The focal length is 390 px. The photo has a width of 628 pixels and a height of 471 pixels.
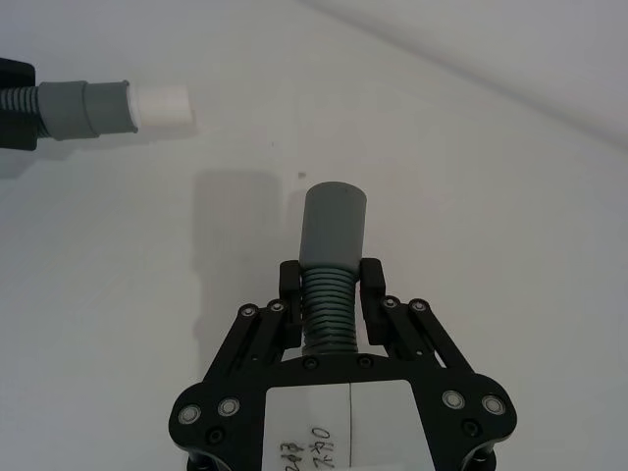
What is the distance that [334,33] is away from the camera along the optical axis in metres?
0.252

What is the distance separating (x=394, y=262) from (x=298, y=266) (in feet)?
0.186

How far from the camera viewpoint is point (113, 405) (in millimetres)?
154

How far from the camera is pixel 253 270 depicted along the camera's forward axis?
184 millimetres

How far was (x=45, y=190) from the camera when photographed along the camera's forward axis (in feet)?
0.612

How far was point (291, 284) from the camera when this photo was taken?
0.155 m

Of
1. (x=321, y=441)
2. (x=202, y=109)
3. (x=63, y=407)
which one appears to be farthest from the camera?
(x=202, y=109)

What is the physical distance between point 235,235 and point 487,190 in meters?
0.142

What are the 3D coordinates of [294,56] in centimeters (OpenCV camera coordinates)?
(-1.3, -11.2, 24.0)

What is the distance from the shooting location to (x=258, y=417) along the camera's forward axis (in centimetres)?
9.9

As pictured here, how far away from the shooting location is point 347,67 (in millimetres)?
241

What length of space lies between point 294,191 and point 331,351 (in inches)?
3.55

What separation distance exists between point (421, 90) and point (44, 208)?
0.718 ft

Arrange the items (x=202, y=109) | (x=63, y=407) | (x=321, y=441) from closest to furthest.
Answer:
(x=321, y=441)
(x=63, y=407)
(x=202, y=109)

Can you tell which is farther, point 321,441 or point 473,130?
point 473,130

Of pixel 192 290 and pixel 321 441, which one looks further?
pixel 192 290

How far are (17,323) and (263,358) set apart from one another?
0.115 meters

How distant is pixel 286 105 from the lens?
224 mm

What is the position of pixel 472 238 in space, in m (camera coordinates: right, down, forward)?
(0.083, 0.002, 0.204)

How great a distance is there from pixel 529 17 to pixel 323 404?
28.6 cm

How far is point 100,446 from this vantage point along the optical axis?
149 millimetres

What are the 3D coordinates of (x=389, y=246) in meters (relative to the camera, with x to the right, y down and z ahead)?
(0.037, 0.006, 0.197)

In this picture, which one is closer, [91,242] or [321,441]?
[321,441]
